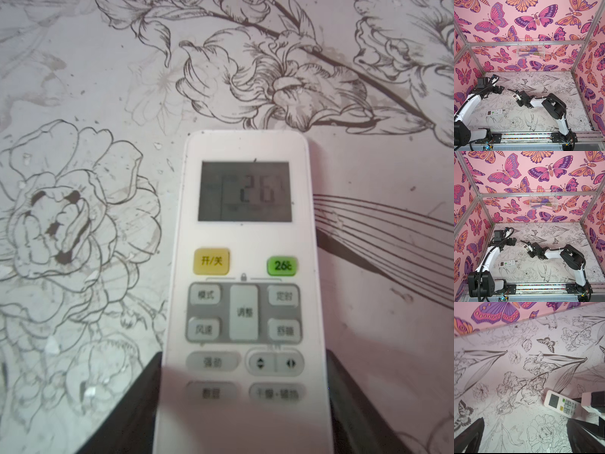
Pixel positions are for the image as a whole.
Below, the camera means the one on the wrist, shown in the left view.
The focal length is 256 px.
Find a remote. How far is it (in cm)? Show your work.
Location: (245, 299)
Edge pixels: (170, 292), (319, 292)
Span in the image = 319 − 170 = 149 px
Physical span ≈ 5.4 cm
Distance from the camera = focal length × physical span ÷ span in the image = 256 × 5.4 ÷ 149 = 9.3 cm
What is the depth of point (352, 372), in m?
0.102
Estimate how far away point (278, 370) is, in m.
0.084
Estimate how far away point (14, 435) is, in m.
0.102
